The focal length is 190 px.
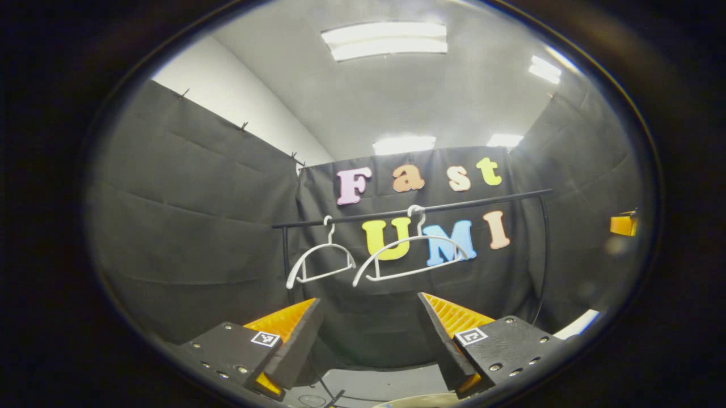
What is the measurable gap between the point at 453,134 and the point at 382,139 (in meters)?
1.28

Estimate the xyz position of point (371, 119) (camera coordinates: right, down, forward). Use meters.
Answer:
(0.129, -1.496, 2.488)

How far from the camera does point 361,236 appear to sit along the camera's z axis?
1196mm

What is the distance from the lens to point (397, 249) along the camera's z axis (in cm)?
111.0

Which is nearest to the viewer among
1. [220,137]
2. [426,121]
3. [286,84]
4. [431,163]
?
[220,137]

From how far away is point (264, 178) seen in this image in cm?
116.9

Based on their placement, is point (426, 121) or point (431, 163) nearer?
point (431, 163)

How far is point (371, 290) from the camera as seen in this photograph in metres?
1.03

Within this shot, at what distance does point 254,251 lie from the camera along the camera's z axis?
3.042ft

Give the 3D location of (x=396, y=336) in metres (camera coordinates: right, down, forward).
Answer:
(0.228, 0.997, 0.904)

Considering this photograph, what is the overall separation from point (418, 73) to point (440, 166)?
5.056 feet

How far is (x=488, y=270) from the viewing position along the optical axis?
880mm

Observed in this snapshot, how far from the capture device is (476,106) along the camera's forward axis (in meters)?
1.94

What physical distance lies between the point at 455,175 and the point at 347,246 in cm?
91.7

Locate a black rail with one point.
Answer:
(476,202)

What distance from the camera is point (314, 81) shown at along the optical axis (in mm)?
1661

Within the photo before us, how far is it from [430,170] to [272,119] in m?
1.72

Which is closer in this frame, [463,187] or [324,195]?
[463,187]
